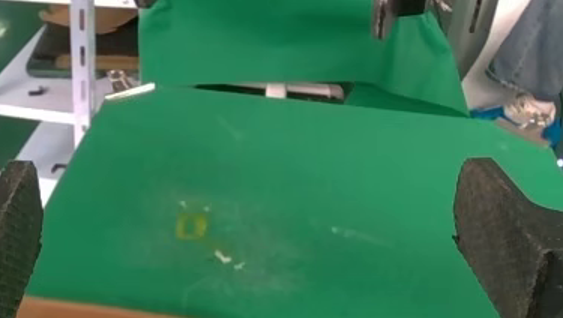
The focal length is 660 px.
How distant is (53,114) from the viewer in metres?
1.69

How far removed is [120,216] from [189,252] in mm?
91

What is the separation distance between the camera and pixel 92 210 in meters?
0.70

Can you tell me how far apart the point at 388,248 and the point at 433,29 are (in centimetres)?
80.9

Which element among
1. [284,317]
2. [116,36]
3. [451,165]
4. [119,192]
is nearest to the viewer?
[284,317]

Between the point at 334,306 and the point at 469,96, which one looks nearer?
the point at 334,306

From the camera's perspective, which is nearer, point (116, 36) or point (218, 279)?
point (218, 279)

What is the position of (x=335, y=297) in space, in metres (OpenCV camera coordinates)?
(0.049, 0.132, 0.640)

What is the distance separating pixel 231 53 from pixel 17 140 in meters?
1.11

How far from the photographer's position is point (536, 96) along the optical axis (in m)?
1.91

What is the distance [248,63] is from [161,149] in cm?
69.7

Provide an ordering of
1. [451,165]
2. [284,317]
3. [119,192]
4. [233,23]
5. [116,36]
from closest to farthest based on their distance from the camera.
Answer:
[284,317] < [119,192] < [451,165] < [233,23] < [116,36]

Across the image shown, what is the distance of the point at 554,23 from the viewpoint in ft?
5.78

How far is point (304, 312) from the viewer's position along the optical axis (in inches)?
24.42

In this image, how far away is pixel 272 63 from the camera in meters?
1.46

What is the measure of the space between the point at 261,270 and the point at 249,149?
0.680ft

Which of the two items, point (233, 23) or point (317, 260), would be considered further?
point (233, 23)

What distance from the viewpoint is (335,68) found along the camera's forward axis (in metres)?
1.47

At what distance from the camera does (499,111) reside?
2048 mm

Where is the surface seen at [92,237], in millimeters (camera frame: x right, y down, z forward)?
(-197, 82, 662)

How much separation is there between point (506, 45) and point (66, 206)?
1.50 metres

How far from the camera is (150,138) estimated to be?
81.6cm

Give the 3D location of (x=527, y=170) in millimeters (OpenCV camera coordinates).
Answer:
(302, 13, 856)
